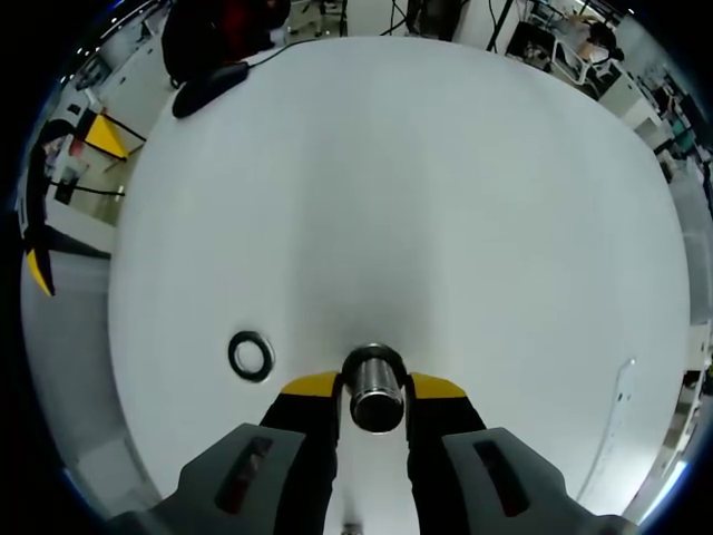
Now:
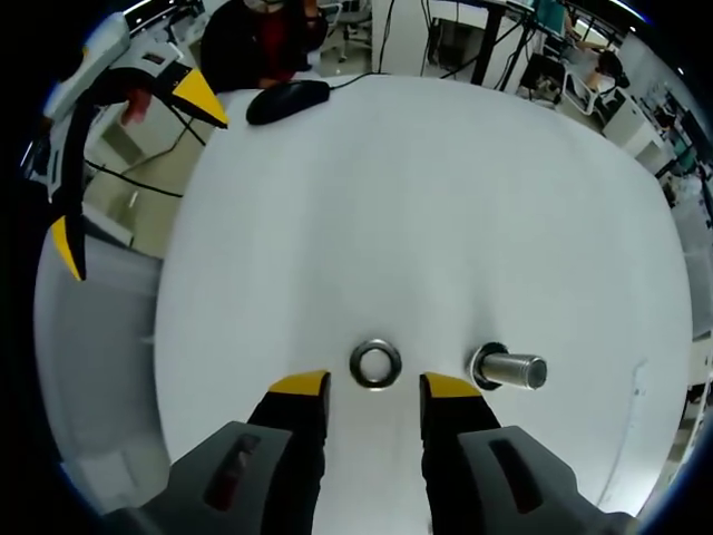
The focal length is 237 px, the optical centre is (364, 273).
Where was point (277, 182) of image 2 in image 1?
[188, 172]
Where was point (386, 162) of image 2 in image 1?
[284, 132]
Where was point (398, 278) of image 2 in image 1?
[275, 260]
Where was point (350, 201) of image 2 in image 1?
[241, 181]
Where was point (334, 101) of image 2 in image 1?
[255, 78]
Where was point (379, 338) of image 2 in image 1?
[255, 327]
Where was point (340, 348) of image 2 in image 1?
[223, 335]
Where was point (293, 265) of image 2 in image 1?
[189, 254]
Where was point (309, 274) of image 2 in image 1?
[200, 262]
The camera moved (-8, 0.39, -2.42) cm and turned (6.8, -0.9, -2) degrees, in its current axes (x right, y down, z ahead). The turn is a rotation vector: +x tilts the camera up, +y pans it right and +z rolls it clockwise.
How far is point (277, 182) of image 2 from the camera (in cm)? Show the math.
Same point in image 1: (188, 172)
Lens distortion: too large to triangulate
Estimated depth ≈ 20.1 cm
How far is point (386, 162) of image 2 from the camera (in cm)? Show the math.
Same point in image 1: (284, 132)
Lens distortion: too large to triangulate
Estimated depth ≈ 20.3 cm
